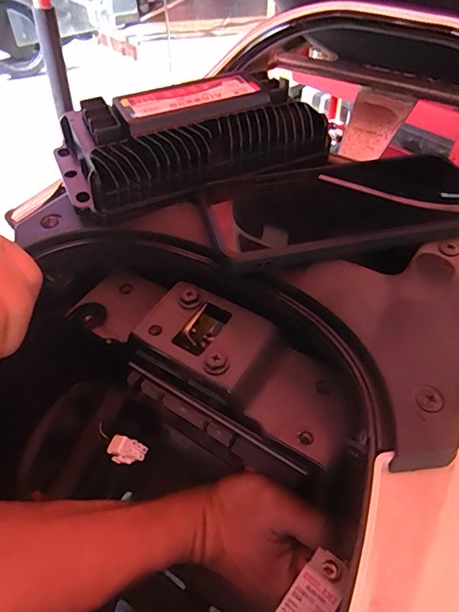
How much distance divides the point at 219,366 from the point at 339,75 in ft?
0.929

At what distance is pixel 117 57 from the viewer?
236.9 cm

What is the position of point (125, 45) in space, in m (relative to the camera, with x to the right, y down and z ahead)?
(-0.534, -1.342, 2.311)

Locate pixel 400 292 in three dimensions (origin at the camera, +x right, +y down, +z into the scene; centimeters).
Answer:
(8.3, -0.6, 21.9)

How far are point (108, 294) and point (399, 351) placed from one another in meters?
0.178

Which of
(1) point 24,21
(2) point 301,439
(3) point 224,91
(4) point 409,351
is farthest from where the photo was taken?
(1) point 24,21

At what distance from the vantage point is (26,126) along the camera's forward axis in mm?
2169

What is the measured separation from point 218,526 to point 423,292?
0.600ft

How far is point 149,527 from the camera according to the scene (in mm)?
261

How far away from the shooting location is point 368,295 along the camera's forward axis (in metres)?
0.219

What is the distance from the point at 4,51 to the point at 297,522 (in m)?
2.587

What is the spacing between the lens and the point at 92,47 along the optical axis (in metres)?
2.467

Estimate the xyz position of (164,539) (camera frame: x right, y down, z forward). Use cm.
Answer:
(-3.8, 13.6, 26.1)

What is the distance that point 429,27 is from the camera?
29.0 cm

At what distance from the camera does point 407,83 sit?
345mm

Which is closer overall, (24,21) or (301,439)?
(301,439)

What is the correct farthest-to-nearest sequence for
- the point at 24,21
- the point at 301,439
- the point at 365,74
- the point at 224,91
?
the point at 24,21 > the point at 365,74 > the point at 224,91 > the point at 301,439

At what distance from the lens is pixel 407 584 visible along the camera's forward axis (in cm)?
15.4

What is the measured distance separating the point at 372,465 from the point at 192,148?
193mm

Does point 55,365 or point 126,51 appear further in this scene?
point 126,51

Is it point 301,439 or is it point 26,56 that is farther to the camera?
point 26,56

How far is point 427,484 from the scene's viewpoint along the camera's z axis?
173 mm

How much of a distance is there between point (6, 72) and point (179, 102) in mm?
2280
